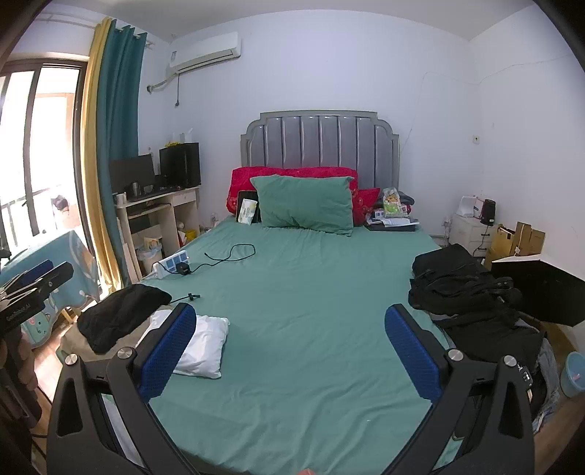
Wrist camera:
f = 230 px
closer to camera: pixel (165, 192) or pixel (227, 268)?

pixel (227, 268)

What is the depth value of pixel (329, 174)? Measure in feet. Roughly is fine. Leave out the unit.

5

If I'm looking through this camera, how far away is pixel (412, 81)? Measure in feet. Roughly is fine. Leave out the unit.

5

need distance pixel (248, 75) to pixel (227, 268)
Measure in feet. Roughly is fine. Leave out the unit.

6

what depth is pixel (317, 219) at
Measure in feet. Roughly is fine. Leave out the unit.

5

